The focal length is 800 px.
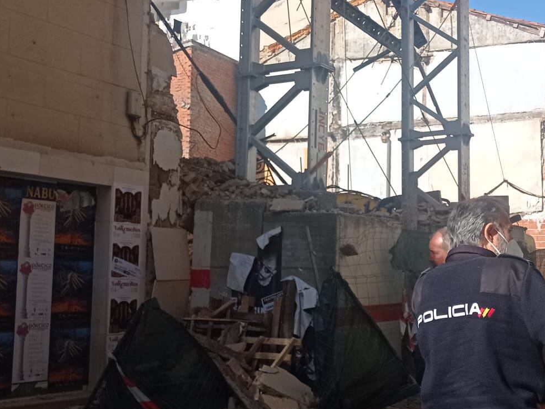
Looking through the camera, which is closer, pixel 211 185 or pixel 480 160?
pixel 211 185

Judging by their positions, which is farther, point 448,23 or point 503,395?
point 448,23

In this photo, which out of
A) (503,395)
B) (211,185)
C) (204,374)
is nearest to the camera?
(503,395)

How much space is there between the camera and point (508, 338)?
273 centimetres

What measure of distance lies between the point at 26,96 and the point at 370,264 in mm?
4479

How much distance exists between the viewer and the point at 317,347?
25.6 feet

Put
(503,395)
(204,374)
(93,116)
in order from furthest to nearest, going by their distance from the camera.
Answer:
1. (93,116)
2. (204,374)
3. (503,395)

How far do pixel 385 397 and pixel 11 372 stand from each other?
148 inches

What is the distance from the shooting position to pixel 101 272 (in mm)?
9068

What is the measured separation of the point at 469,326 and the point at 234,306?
23.0ft

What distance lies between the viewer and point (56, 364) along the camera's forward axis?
28.7 ft

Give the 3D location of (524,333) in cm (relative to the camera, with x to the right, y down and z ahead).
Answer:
(89, 46, 273)

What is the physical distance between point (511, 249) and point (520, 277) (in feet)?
1.77

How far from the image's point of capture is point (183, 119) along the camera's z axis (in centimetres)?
2251

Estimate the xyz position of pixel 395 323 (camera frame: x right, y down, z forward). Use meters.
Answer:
(1.65, 1.59, 10.54)

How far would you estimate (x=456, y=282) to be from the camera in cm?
288

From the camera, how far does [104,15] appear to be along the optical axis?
30.3 feet

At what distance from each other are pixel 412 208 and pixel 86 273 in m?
6.47

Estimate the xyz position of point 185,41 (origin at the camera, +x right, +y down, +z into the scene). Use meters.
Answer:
(-2.33, -4.45, 22.31)

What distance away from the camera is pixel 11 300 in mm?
8322

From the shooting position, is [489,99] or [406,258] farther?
[489,99]

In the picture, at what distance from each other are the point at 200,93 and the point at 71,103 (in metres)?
13.1

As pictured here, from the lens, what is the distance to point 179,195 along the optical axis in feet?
33.2
